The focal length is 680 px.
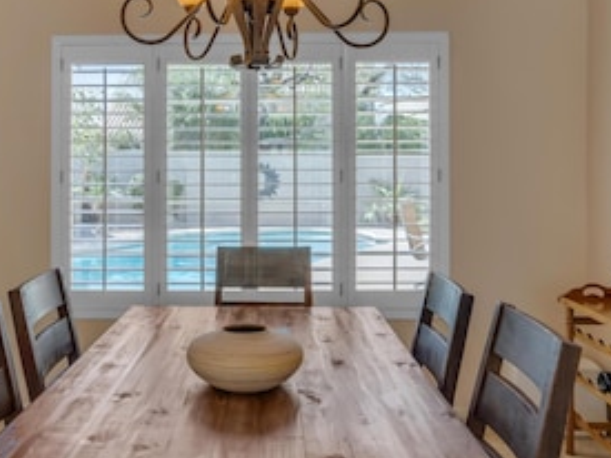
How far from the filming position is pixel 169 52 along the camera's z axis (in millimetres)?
3554

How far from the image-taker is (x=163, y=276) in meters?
3.62

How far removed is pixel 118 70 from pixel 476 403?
2645 millimetres

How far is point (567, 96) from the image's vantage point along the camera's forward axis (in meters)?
3.69

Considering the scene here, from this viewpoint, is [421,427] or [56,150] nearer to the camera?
[421,427]

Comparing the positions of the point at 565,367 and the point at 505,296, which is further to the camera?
the point at 505,296

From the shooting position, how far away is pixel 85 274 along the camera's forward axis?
3592mm

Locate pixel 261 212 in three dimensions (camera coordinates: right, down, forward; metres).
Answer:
(-0.25, -0.09, 3.63)

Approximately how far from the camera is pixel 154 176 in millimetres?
3580

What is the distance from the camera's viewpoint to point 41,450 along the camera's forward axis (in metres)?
1.30

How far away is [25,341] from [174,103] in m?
1.95

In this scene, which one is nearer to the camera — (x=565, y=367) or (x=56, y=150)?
(x=565, y=367)

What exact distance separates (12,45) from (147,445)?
2.89 meters

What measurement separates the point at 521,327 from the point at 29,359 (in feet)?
4.21

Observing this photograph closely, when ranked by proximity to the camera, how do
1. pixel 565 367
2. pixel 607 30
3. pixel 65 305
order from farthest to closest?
1. pixel 607 30
2. pixel 65 305
3. pixel 565 367

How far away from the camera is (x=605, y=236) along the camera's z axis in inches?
141

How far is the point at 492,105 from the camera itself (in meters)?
3.66

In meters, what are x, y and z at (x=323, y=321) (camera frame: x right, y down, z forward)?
(0.05, 0.33, 2.47)

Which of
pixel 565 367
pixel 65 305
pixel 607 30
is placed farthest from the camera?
pixel 607 30

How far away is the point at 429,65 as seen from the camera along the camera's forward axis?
3633 mm

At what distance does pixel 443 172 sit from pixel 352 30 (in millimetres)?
887

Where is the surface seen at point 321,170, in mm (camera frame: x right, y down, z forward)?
(70, -315, 3626)

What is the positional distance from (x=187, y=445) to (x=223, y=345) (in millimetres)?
332
